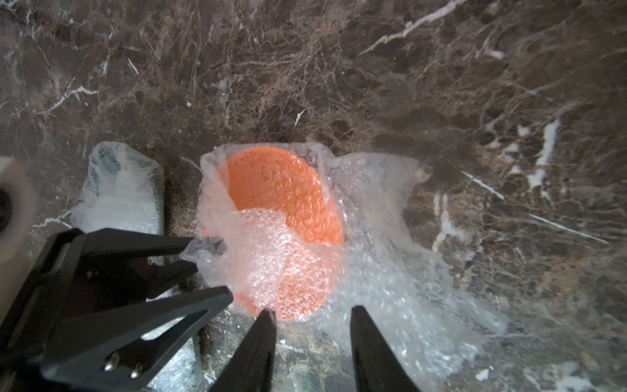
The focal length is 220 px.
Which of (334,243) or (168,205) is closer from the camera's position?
(334,243)

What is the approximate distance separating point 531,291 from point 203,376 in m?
0.363

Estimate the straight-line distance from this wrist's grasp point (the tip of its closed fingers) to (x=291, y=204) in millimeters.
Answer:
100

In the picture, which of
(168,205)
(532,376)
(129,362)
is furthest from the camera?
(168,205)

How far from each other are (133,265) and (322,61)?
203 mm

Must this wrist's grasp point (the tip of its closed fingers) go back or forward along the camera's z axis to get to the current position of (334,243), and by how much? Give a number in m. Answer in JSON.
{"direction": "forward", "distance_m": 0.081}

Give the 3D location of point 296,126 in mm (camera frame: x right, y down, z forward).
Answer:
(-14, -57, 198)

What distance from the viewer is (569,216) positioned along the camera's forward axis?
0.446ft

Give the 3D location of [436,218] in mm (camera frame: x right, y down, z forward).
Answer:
(93, 17, 164)

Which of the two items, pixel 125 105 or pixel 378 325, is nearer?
pixel 378 325

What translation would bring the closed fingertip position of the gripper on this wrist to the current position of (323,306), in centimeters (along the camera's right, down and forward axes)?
(0.9, 4.2, 10.1)

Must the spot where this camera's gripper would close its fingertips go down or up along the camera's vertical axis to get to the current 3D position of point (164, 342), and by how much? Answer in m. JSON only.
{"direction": "down", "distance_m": 0.039}

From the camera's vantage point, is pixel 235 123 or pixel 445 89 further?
pixel 235 123

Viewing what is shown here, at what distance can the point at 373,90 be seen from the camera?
6.71 inches

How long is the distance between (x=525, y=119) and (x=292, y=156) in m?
0.157

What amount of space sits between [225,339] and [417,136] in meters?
0.292

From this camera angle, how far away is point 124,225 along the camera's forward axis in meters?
0.253

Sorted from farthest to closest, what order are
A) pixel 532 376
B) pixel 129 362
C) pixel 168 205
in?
pixel 168 205 > pixel 532 376 > pixel 129 362

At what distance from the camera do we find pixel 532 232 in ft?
0.471

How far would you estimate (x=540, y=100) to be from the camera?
13.5 cm

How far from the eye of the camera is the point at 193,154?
0.819ft

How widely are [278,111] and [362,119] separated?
0.079m

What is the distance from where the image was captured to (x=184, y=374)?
262mm

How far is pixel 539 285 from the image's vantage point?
0.477 ft

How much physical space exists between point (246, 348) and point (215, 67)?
24.0 centimetres

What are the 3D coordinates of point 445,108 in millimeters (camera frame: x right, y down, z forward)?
(94, -56, 154)

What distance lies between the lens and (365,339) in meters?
0.074
